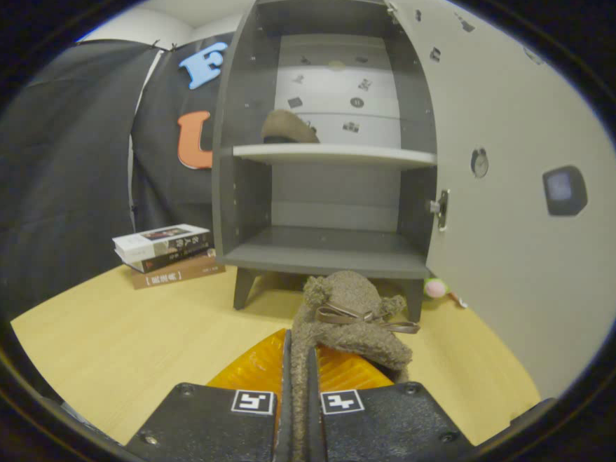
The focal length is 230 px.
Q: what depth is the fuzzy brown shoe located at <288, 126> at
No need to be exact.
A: Depth: 0.41 meters.
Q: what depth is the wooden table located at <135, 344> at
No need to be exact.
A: Depth: 0.25 meters.
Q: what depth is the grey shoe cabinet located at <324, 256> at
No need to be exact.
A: Depth: 0.41 meters.
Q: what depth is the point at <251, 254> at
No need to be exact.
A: Depth: 0.41 meters.
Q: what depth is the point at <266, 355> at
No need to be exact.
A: Depth: 0.10 meters.
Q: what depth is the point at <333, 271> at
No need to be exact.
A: Depth: 0.36 meters.
